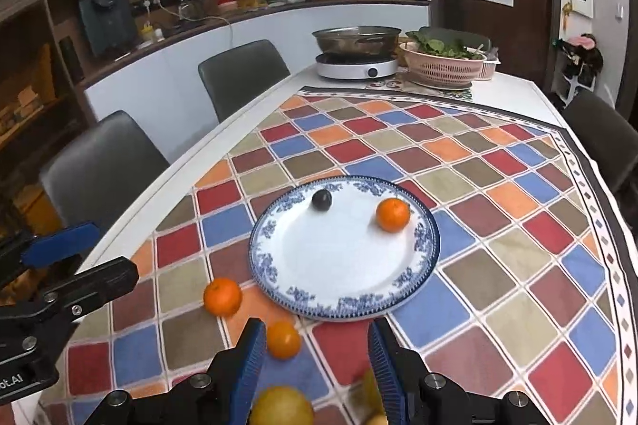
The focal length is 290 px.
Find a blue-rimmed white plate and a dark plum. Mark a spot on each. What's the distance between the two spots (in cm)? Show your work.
Blue-rimmed white plate: at (341, 266), depth ≈ 31.1 cm
Dark plum: at (321, 200), depth ≈ 36.4 cm
Offset across the image ≈ 8.2 cm
Depth offset = 36.4 − 31.1 = 5.3 cm
Distance = √(offset across the image² + depth offset²) = √(8.2² + 5.3²) = 9.8 cm
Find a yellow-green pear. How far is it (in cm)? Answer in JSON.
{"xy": [282, 415], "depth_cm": 18.1}
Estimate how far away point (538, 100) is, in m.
0.627
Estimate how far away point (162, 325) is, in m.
0.289
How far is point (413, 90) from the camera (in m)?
0.660
